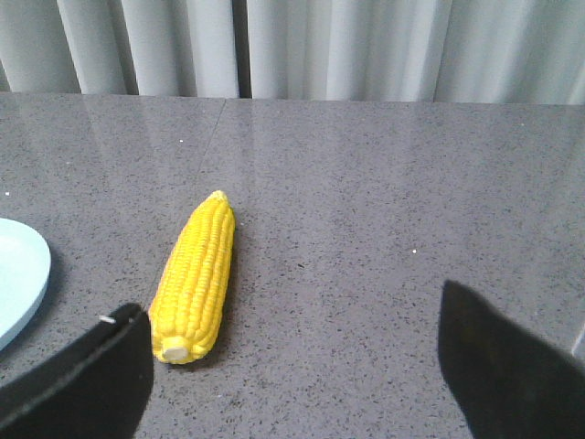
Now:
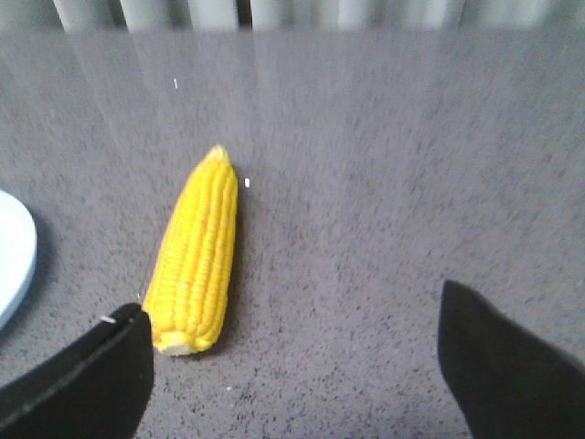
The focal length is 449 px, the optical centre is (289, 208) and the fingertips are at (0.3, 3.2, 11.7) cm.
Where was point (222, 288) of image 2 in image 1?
[218, 303]
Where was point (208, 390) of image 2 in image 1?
[201, 397]
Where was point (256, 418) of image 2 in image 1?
[243, 421]
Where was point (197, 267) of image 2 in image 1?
[197, 282]
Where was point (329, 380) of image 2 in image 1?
[311, 390]
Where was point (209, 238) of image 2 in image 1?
[209, 259]
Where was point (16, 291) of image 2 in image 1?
[27, 309]
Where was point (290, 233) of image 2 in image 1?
[279, 266]
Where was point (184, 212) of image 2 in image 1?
[186, 239]
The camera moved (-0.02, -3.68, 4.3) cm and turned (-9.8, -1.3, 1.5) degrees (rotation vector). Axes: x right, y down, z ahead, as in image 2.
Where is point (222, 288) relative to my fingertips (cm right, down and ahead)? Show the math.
In image 1: (218, 303)
Lens distortion: small
Without the rotation = (218, 303) rotated by (9.8, 1.3, -1.5) degrees = (231, 226)
Disparity in y = 226 − 288 = -62 px
Pixels from centre = 226 − 208 = 18 px
Depth = (focal length × move down − pixels from centre × move ahead) / disparity = (449 × (-3.68) − 18 × 4.3) / (-62) = (-1652.32 − 77.4) / (-62) = -1729.72 / (-62) = 27.9 cm
Right of the camera = (x − centre x) × depth / focal length = (222 − 289) × 27.9 / 449 = -4.2 cm
Down from the camera = (y − centre y) × depth / focal length = (288 − 208) × 27.9 / 449 = 5.0 cm
From the fingertips = (right, down, depth) − fingertips = (-4.2, 5.0, 27.9) − (0.3, 3.2, 11.7) = (-4.5, 1.8, 16.2) cm
Would closing now pinch that exact spot? no
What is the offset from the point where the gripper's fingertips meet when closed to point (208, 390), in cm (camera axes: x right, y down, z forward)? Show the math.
In image 1: (201, 397)
Lens distortion: small
Without the rotation = (201, 397) rotated by (9.8, 1.3, -1.5) degrees = (220, 313)
Disparity in y = 313 − 390 = -77 px
Pixels from centre = 313 − 208 = 105 px
Depth = (focal length × move down − pixels from centre × move ahead) / disparity = (449 × (-3.68) − 105 × 4.3) / (-77) = (-1652.32 − 451.5) / (-77) = -2103.82 / (-77) = 27.3 cm
Right of the camera = (x − centre x) × depth / focal length = (208 − 289) × 27.3 / 449 = -4.9 cm
Down from the camera = (y − centre y) × depth / focal length = (390 − 208) × 27.3 / 449 = 11.1 cm
From the fingertips = (right, down, depth) − fingertips = (-4.9, 11.1, 27.3) − (0.3, 3.2, 11.7) = (-5.2, 7.9, 15.6) cm
Would closing now pinch that exact spot? no
